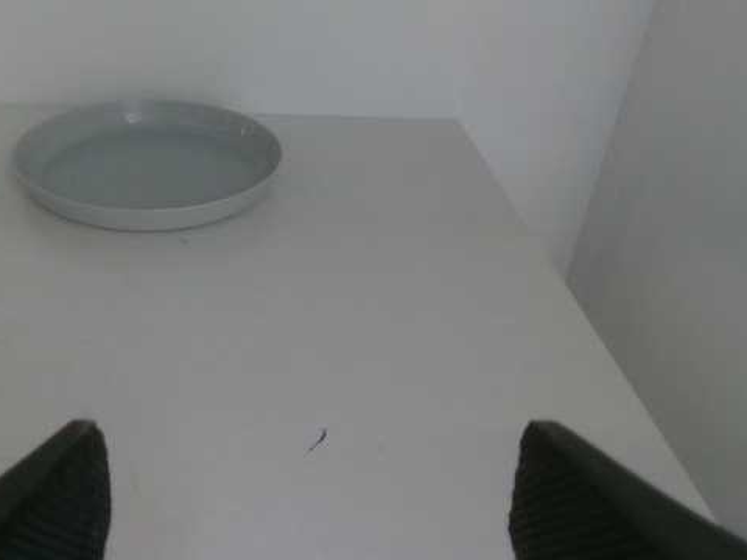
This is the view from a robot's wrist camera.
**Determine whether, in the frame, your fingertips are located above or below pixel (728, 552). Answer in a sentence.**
In the frame, the fingertips are above pixel (728, 552).

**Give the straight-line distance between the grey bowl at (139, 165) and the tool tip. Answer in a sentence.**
That's about 43.4 cm.

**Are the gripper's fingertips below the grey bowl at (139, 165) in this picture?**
Yes.

